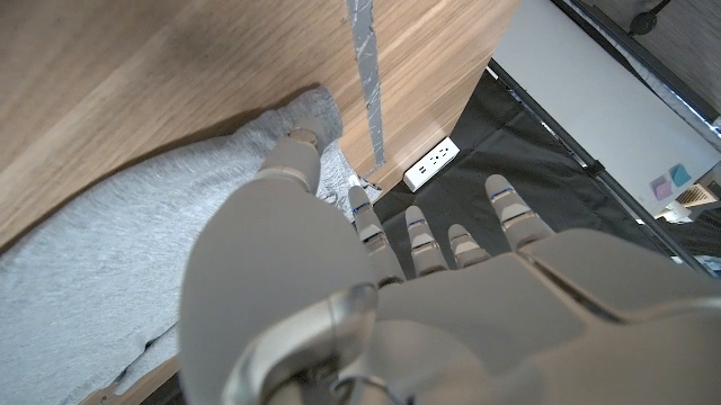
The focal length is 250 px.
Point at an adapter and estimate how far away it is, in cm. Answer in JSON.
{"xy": [434, 165], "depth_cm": 63.2}
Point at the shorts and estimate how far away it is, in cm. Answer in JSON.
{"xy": [113, 264], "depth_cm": 16.7}
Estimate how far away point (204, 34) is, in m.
0.11
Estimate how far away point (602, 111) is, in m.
1.29
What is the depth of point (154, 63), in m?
0.11
